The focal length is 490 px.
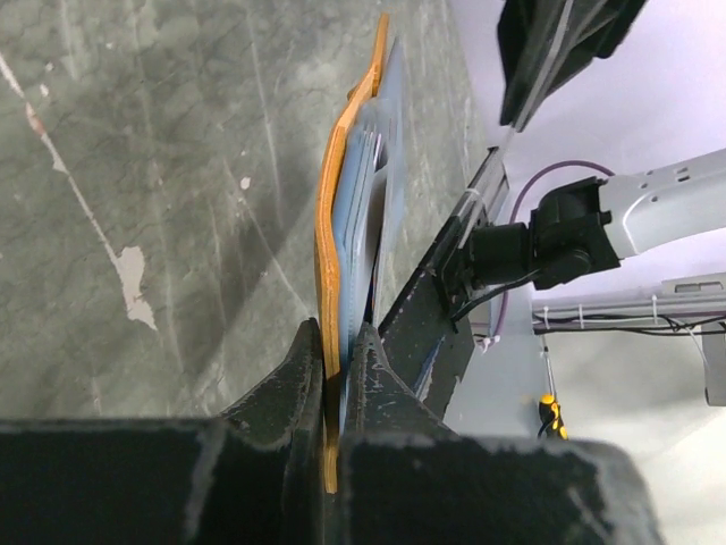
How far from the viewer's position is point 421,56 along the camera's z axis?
499 millimetres

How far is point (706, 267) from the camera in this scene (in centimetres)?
75.2

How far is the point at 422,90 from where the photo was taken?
0.491 m

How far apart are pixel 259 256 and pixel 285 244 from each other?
2.3 centimetres

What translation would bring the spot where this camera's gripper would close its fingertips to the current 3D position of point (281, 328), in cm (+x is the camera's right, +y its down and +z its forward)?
(-3.8, 1.1, 11.0)

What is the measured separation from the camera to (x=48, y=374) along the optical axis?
0.156 metres

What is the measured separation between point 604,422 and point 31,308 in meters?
1.244

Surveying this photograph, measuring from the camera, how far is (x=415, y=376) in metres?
0.393

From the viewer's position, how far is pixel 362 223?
11.6 centimetres

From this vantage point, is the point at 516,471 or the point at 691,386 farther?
the point at 691,386

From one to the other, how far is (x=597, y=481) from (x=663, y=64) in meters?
0.741

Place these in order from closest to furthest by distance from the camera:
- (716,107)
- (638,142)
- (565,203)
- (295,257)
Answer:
1. (295,257)
2. (565,203)
3. (716,107)
4. (638,142)

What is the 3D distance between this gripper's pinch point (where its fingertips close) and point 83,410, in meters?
0.095

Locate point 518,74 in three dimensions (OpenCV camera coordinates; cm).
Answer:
(6.5, -8.3, 20.4)

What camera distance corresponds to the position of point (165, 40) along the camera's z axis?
0.213 meters

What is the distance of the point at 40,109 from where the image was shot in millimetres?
163

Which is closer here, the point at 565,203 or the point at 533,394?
the point at 565,203

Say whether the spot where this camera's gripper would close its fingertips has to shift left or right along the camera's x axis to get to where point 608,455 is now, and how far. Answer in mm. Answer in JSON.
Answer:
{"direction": "right", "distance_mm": 22}

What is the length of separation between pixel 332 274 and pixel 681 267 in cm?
83.3

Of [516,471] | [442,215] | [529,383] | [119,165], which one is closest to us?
[516,471]

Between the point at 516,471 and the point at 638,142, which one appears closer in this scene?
the point at 516,471

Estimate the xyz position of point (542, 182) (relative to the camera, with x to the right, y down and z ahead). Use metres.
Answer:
(0.278, -0.139, 0.754)

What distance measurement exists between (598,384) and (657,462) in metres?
0.265

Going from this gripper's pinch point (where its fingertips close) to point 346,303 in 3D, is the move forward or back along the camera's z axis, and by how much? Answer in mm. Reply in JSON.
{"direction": "back", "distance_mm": 39}

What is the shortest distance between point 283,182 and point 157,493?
0.834 ft

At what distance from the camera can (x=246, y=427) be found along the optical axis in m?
0.073

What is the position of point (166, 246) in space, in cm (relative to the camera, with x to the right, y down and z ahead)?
(-8.1, -1.0, 20.1)
